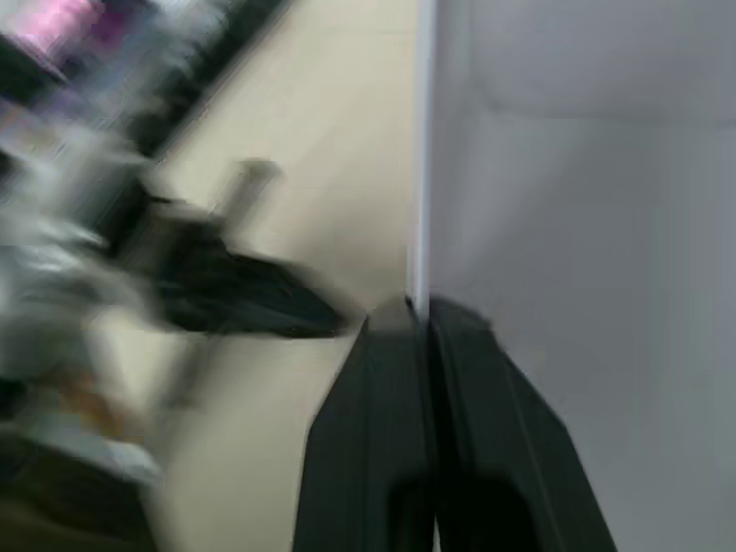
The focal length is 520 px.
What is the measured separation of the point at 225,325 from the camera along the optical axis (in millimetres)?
230

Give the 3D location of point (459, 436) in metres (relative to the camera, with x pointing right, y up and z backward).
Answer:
(0.011, -0.019, -0.063)

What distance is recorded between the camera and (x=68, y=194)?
222mm

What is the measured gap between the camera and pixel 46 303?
0.254 meters

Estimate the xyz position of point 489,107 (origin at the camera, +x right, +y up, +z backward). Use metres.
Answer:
(0.031, 0.043, -0.133)

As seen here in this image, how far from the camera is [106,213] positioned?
0.729 ft

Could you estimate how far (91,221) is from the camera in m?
0.220

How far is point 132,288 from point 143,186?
0.045 metres

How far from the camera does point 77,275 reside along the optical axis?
237 mm

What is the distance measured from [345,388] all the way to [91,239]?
0.192 meters

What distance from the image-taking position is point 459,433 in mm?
63

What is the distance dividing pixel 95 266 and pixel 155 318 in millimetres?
34

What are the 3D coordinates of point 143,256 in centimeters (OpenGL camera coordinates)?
(-9.7, 0.8, -22.6)

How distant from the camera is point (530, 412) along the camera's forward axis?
66 millimetres

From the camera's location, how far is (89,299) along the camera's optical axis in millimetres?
256

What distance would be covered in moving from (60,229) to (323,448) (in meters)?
0.208
